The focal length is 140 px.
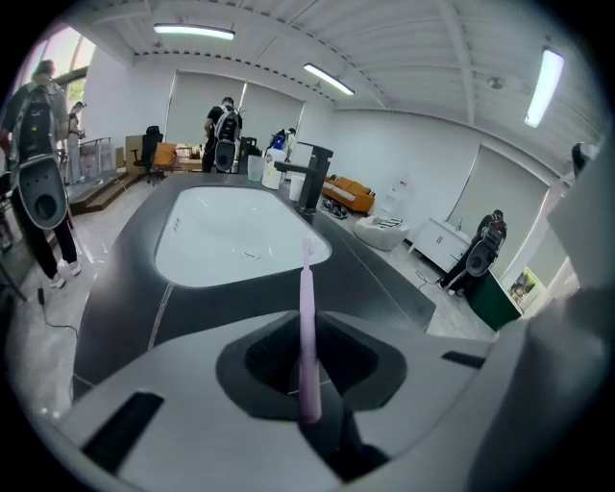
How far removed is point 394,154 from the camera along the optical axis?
2.705 metres

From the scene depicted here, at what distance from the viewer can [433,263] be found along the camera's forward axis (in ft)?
7.492

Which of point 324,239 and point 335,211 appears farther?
point 335,211

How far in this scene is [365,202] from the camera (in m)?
3.191

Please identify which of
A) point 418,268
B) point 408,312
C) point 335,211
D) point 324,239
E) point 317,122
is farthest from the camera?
point 317,122

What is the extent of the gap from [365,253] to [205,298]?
0.298m

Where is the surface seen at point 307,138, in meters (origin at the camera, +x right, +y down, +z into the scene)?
(0.025, -3.273, 3.995)

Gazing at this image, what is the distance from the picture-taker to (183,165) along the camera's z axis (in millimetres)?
2184

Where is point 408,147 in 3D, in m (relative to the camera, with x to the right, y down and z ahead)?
(2.208, -2.072, 2.431)

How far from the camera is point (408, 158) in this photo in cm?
249.1

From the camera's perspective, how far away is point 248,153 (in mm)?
3032

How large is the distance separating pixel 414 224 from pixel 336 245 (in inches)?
128.14

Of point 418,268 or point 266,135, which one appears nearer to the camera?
point 418,268

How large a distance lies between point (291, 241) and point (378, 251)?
210.2 centimetres

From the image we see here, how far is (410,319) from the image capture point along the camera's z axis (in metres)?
0.180

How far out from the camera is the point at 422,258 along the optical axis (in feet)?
7.565

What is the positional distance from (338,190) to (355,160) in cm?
104.4
